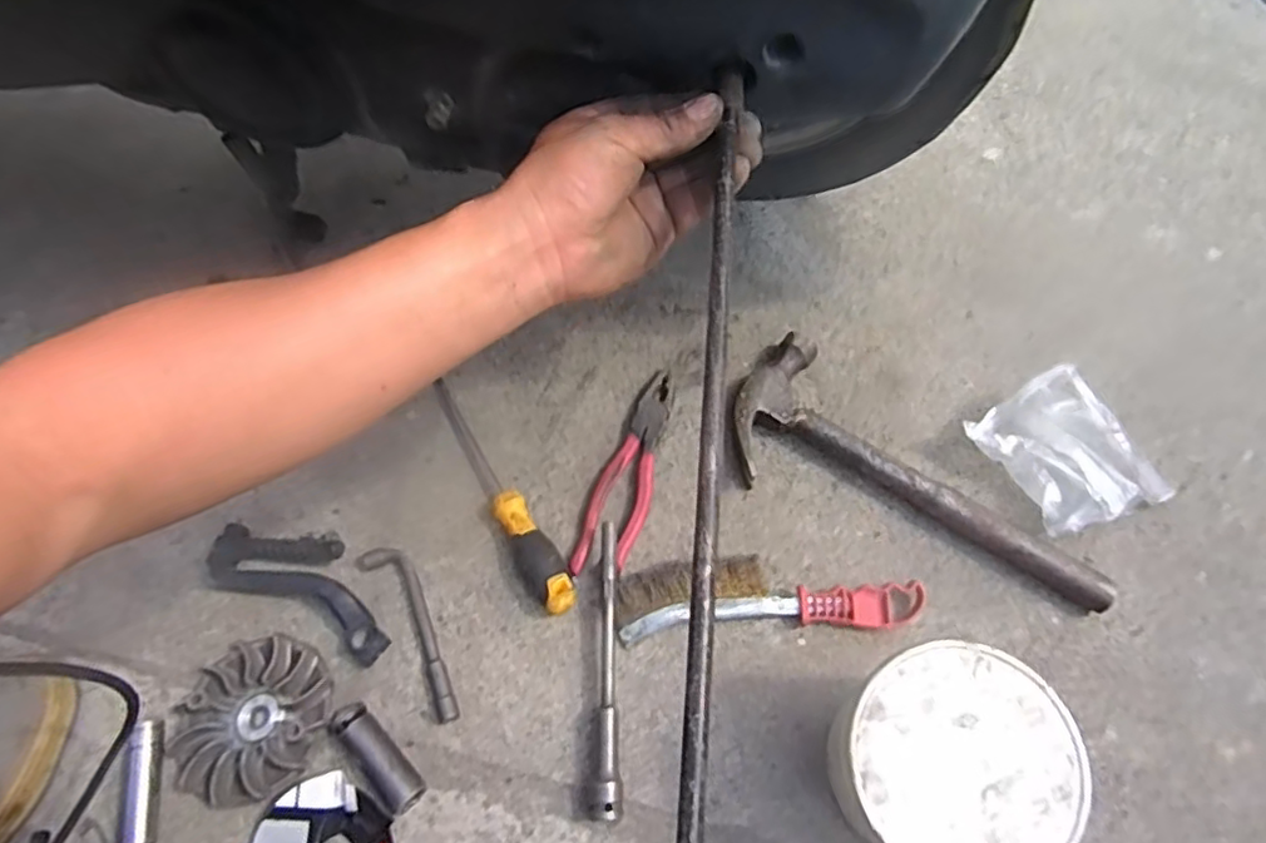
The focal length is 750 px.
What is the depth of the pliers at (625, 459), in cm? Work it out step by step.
Opposite edges: (666, 370), (575, 575)
Real size parallel to the image plane ≈ 18.9 cm
Size in pixels = √((666 − 575)² + (575 − 370)²) = 224 px
Depth = focal length × real size / size in pixels = 750 × 18.9 / 224 = 63.3 cm
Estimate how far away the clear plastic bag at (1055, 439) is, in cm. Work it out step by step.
Opposite edges: (1014, 392), (1115, 520)
Real size parallel to the image plane ≈ 13.1 cm
Size in pixels = √((1115 − 1014)² + (520 − 392)²) = 163 px
Depth = focal length × real size / size in pixels = 750 × 13.1 / 163 = 60.3 cm
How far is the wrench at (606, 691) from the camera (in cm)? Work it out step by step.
Opposite edges: (606, 521), (604, 824)
Real size parallel to the image plane ≈ 21.9 cm
Size in pixels = √((606 − 604)² + (824 − 521)²) = 303 px
Depth = focal length × real size / size in pixels = 750 × 21.9 / 303 = 54.2 cm
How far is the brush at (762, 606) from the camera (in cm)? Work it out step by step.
Opposite edges: (618, 606), (925, 586)
Real size parallel to the image plane ≈ 23.2 cm
Size in pixels = √((925 − 618)² + (606 − 586)²) = 308 px
Depth = focal length × real size / size in pixels = 750 × 23.2 / 308 = 56.5 cm
